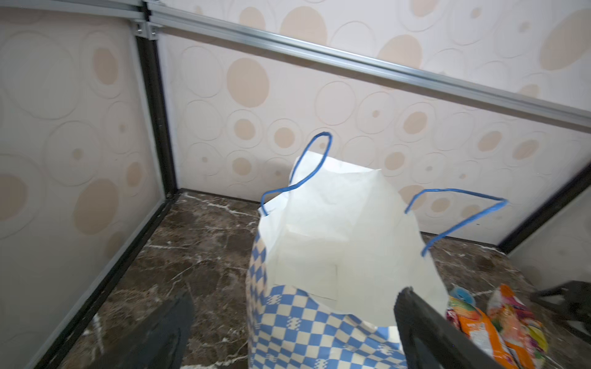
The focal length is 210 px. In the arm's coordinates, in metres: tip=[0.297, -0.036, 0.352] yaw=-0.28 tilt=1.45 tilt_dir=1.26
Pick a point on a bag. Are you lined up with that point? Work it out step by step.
Bag: at (335, 243)
Spot straight below the gripper: below the image
Error right in the image ≈ 0.171 m
Error up in the image ≈ 0.292 m
Image right, in the arm's axes = (cos(yaw), sin(yaw)) = (cos(-0.28), sin(-0.28)) = (0.961, -0.276)
Image up, in the arm's axes = (-sin(yaw), cos(yaw)) = (0.276, 0.961)
Move = error right · image right + error up · image up = 0.171 · (0.961, -0.276) + 0.292 · (0.276, 0.961) = (0.245, 0.233) m
New position = tip + move = (0.297, -0.036) + (0.245, 0.233) = (0.542, 0.197) m
Distance to move = √(0.245² + 0.233²) = 0.338 m
Lined up (within 0.02 m)? 0.338 ≥ 0.02, so no
